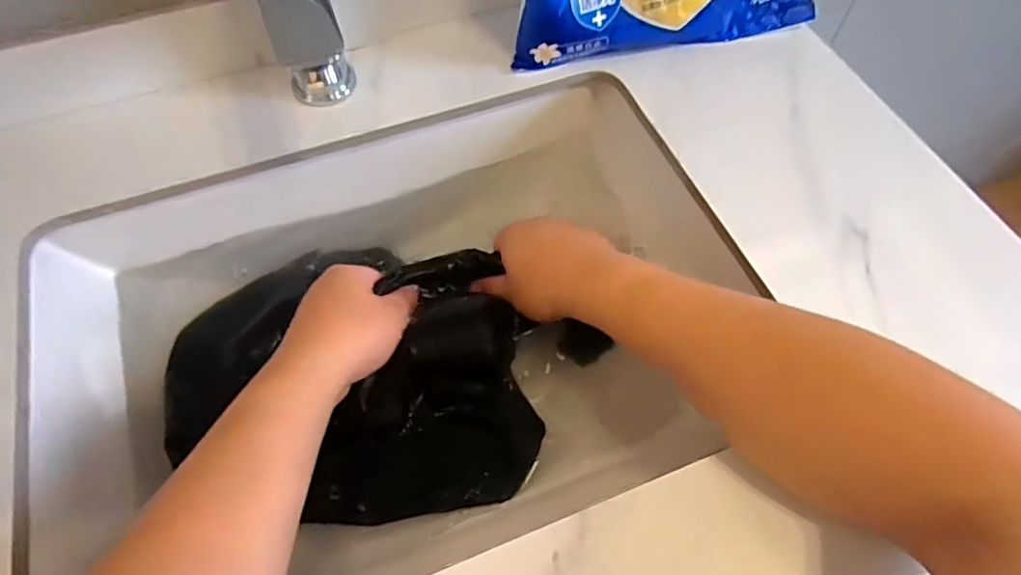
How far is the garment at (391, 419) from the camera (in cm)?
41.0
